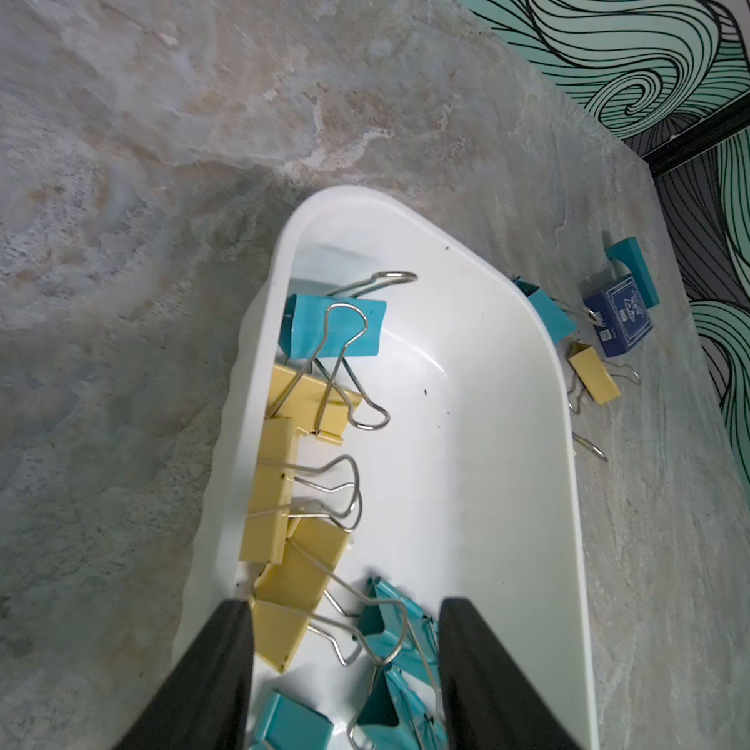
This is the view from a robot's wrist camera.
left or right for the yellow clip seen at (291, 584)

left

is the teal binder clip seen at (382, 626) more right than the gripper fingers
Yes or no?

yes

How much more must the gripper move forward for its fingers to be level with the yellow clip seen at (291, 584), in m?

0.049 m

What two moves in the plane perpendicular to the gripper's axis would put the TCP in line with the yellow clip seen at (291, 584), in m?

left by 0.020 m; down by 0.049 m

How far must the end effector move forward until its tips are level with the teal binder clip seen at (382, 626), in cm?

5.4 cm

